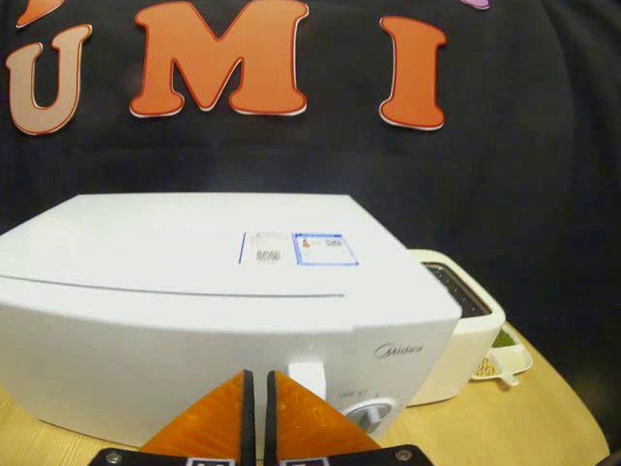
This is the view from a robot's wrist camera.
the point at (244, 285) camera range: 0.179 meters
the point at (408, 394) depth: 0.205 meters
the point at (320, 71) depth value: 0.541 meters
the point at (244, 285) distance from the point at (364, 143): 0.513 meters
